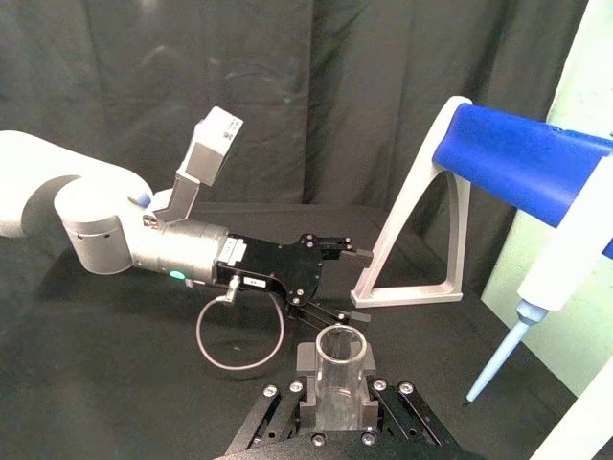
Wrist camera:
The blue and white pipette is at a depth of two hundred thirty-five millimetres.
